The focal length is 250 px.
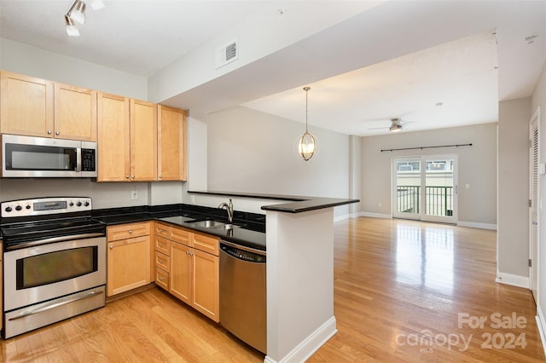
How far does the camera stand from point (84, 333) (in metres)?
2.29

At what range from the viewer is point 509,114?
3.29m

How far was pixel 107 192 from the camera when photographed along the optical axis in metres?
3.32

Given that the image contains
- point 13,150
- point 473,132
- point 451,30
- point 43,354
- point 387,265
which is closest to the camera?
point 451,30

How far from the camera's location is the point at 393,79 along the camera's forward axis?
3666mm

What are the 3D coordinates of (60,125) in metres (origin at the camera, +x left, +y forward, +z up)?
(2.24, 2.69, 0.59)

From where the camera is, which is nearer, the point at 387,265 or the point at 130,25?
the point at 130,25

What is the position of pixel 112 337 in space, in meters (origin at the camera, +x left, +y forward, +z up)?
(1.41, 2.23, -1.37)

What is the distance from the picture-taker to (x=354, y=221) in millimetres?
7922

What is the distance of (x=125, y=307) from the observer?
2.75 m

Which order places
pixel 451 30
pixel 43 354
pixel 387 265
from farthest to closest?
pixel 387 265, pixel 43 354, pixel 451 30

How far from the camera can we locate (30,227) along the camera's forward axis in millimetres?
2482

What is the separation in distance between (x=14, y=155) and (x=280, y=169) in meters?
4.33

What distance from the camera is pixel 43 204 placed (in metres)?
2.74

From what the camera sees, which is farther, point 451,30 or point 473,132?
point 473,132

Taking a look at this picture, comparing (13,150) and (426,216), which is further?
(426,216)

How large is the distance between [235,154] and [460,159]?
20.8 ft

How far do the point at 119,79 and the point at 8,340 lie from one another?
299cm

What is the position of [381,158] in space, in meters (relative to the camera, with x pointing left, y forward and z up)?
(-3.61, 8.45, 0.75)

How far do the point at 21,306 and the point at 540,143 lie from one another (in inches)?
197

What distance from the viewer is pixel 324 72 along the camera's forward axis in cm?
237

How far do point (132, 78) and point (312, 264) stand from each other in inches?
133

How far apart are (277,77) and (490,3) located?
1597 millimetres
